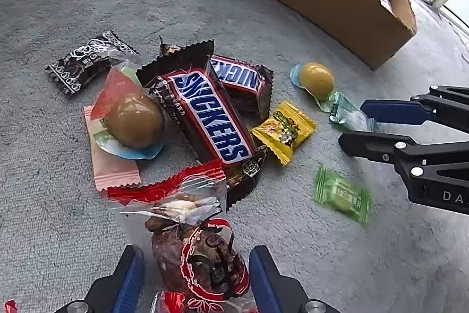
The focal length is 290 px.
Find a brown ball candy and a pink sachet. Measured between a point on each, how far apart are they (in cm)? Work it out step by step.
Brown ball candy: pixel (133, 121), depth ≈ 12.9 cm
Pink sachet: pixel (113, 157), depth ≈ 13.6 cm
Difference across the image ≈ 2.0 cm
Depth difference = 13.6 - 12.9 = 0.7 cm
Total distance = sqrt(difference across the image^2 + depth difference^2) = sqrt(2.0^2 + 0.7^2) = 2.1 cm
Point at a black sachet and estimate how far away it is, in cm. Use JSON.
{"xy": [89, 61], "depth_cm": 14.5}
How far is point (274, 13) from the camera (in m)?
0.222
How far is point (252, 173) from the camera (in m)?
0.149
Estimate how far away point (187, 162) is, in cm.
14.9
